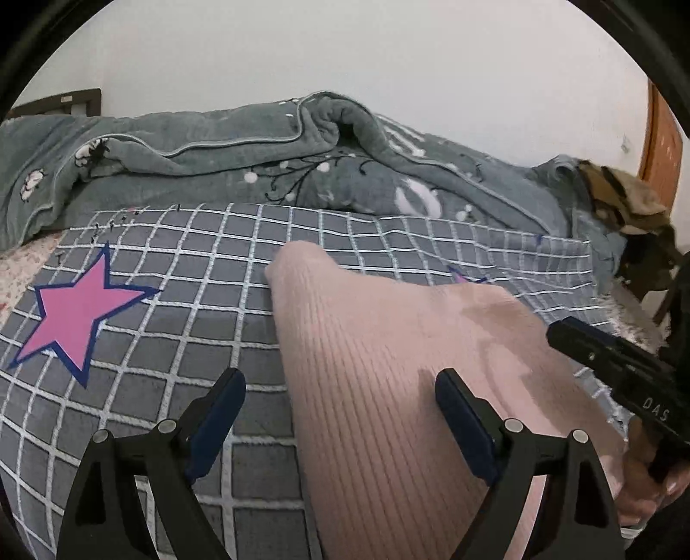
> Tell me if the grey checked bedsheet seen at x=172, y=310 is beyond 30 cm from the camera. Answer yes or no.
no
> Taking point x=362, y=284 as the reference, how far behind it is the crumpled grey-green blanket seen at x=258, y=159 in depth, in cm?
around 15.2 cm
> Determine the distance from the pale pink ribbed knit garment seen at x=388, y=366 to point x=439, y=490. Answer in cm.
around 6.4 cm
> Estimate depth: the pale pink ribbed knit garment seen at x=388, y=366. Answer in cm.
around 12.5 cm
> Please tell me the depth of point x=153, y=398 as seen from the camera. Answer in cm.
around 12.8 cm
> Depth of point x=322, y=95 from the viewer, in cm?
around 33.8 cm
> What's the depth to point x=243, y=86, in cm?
around 54.3 cm
